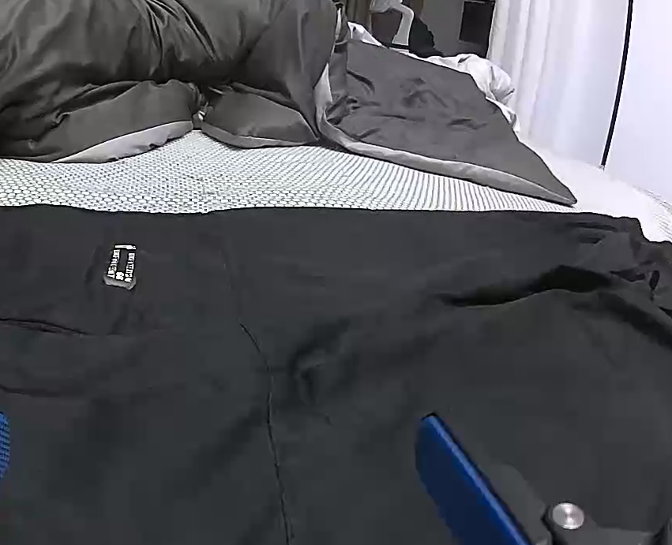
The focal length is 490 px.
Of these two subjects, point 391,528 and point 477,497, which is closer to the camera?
point 477,497

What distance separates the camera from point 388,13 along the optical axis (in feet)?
11.299

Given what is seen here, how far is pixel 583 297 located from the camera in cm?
41.5

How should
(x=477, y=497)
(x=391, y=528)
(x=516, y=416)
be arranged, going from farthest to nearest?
(x=516, y=416), (x=391, y=528), (x=477, y=497)

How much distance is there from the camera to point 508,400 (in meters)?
0.293

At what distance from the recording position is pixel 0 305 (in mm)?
277

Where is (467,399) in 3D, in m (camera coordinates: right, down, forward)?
(0.084, 0.076, 0.289)

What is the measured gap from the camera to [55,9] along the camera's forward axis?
1.996 ft

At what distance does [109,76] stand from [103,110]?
0.083m

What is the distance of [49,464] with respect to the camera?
0.591 feet

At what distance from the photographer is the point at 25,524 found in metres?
0.149

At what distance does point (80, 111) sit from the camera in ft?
2.105

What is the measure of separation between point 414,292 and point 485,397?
13.1 cm

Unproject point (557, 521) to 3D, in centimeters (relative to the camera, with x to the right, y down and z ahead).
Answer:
(4.2, 4.2, 7.2)

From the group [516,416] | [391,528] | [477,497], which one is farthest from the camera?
[516,416]

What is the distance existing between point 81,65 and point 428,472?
0.769 meters

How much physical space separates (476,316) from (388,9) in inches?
146.49

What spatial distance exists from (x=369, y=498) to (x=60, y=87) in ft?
2.346

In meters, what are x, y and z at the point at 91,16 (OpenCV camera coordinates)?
(-0.377, -0.432, 0.653)

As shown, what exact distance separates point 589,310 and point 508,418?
0.187 m

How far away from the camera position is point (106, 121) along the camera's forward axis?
665 millimetres
